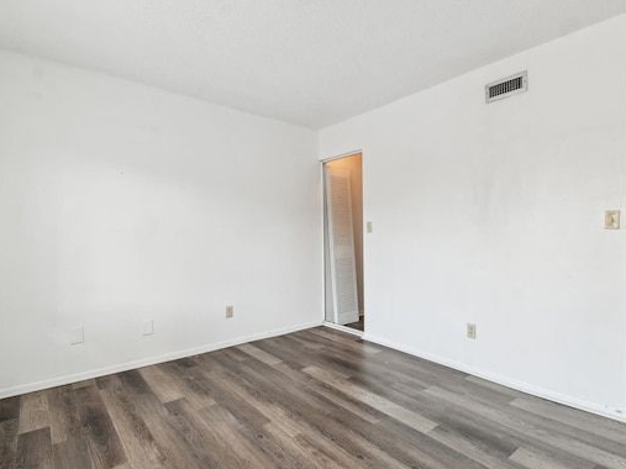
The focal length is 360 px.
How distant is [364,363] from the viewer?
3185 millimetres

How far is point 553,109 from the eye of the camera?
2.35 metres

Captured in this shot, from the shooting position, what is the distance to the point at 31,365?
9.15 ft

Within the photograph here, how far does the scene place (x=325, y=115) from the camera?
3.99 metres

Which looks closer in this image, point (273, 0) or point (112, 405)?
point (273, 0)

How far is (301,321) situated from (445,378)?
77.0 inches

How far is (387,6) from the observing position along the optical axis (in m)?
2.03

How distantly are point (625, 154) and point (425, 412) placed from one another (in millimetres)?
2017

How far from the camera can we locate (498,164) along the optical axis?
2666 mm

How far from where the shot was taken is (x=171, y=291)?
340 cm

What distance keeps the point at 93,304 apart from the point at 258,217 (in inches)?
67.6

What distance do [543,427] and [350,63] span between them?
9.19 ft

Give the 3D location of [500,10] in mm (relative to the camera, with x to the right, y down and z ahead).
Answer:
(1120, -1334, 2039)

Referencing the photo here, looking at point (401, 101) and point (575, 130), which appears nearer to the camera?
point (575, 130)

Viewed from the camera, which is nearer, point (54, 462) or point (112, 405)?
point (54, 462)

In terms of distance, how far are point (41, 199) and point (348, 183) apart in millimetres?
3335

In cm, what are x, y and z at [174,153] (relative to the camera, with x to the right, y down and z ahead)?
(-130, -77, 343)

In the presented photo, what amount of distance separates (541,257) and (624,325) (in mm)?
602

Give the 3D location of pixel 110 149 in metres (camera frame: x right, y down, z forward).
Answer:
(-1.70, -0.72, 3.10)

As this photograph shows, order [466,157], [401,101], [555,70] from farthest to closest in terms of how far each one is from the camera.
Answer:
[401,101] > [466,157] > [555,70]

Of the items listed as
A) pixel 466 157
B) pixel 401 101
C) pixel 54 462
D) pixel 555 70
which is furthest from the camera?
pixel 401 101

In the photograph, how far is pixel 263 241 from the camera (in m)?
4.04

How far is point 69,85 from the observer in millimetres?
2910
